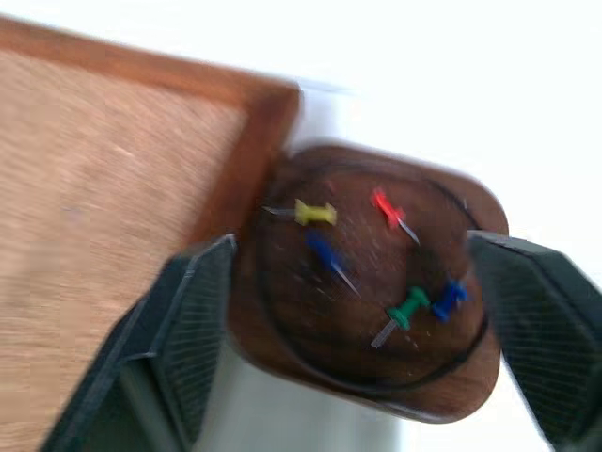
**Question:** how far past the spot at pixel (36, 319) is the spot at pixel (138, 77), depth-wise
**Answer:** Roughly 0.049 m.

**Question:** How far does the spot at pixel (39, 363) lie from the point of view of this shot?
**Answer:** About 0.118 m from the camera.

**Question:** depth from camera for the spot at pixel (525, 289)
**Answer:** That's 0.075 m.

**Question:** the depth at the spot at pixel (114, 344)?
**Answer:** Approximately 0.060 m.

